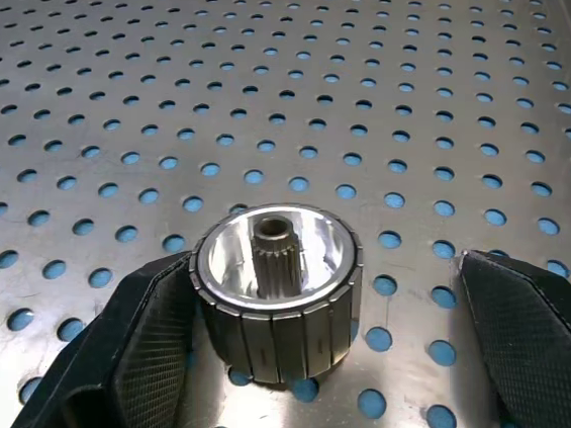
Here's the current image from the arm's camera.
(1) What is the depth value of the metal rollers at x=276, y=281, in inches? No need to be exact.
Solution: 3 in
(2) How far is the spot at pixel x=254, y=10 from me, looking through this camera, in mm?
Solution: 211 mm
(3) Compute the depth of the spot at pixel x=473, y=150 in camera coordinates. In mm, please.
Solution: 142 mm
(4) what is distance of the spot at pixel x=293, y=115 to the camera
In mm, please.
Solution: 155 mm
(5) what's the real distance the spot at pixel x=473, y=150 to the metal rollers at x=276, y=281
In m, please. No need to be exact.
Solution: 0.10 m
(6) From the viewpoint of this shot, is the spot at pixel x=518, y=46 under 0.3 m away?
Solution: yes
